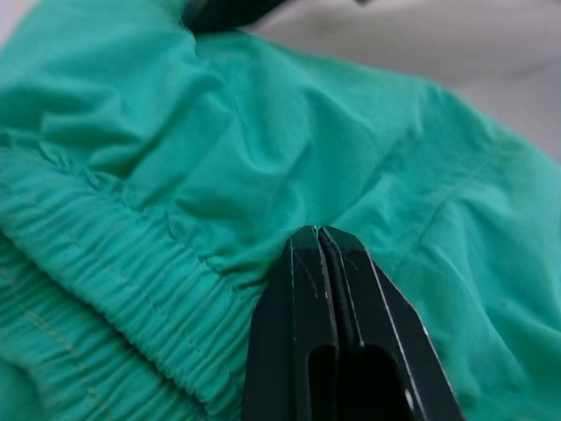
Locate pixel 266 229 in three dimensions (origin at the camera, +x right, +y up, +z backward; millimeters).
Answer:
(-4, -5, -92)

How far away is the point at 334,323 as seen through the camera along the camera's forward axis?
0.199ft

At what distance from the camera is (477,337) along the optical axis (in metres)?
0.082

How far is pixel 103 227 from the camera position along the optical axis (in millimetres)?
77

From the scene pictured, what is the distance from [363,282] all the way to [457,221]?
0.050 meters

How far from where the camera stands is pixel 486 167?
111 millimetres

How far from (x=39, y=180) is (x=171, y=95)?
43 millimetres

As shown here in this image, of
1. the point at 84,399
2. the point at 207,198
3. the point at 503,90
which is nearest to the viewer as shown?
the point at 84,399

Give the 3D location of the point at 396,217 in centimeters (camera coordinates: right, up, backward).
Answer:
(3.5, -0.2, -10.3)

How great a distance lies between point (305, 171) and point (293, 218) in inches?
0.67

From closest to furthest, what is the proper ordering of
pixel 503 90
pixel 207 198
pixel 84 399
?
pixel 84 399, pixel 207 198, pixel 503 90

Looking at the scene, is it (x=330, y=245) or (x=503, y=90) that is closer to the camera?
(x=330, y=245)

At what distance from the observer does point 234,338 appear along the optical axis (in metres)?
0.073

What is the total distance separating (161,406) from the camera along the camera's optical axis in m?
0.066

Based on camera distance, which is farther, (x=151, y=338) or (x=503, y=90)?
(x=503, y=90)

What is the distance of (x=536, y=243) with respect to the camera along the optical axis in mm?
98

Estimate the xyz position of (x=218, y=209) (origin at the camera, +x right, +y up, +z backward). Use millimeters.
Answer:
(-16, 0, -90)

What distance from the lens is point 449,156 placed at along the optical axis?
0.113 m

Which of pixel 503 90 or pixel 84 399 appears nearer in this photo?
pixel 84 399

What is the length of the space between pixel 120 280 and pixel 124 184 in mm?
25

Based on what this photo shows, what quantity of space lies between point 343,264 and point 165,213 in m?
0.045

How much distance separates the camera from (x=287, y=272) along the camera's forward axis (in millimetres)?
68
